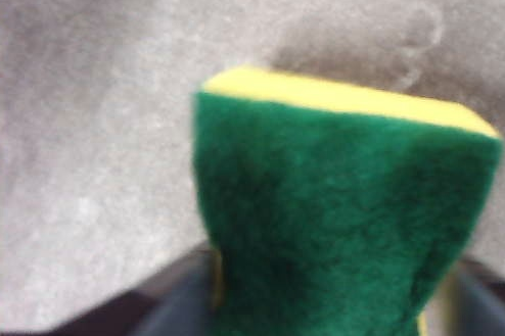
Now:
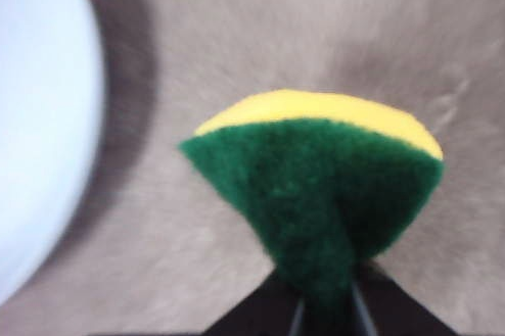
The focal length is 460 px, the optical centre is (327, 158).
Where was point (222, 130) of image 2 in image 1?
moved
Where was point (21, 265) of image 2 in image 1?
out of view
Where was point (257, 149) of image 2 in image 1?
moved
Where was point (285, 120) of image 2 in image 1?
moved
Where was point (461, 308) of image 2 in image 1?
hidden
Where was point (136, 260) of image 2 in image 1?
[5, 231]
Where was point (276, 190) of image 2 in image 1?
moved
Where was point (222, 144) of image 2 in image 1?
moved
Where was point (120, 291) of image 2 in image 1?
out of view
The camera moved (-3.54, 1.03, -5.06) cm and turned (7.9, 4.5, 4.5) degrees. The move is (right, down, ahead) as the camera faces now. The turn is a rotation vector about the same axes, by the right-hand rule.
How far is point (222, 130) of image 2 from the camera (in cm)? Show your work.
Same point in image 1: it moved, so can't triangulate
Depth ≈ 10.1 cm
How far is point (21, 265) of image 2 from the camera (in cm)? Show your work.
Same point in image 1: out of view, so can't triangulate
Depth ≈ 16.6 cm
